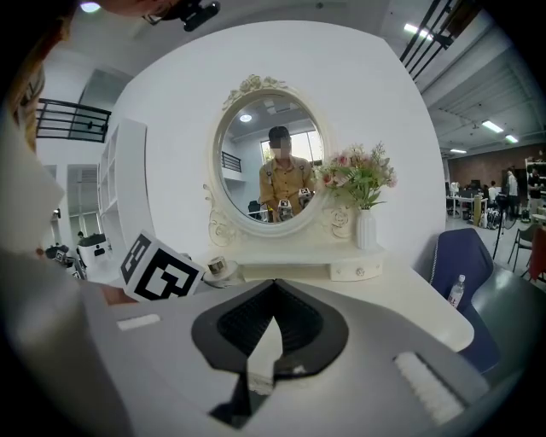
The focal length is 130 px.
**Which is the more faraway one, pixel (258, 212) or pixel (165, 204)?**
Pixel (165, 204).

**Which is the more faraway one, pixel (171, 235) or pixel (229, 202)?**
Pixel (171, 235).

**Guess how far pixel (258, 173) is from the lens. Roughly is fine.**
Approx. 518 millimetres.

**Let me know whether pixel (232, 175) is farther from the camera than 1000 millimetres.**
No.

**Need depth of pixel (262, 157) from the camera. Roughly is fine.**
Approx. 502 millimetres.

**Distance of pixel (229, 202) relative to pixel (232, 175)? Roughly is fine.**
Approx. 123 millimetres.

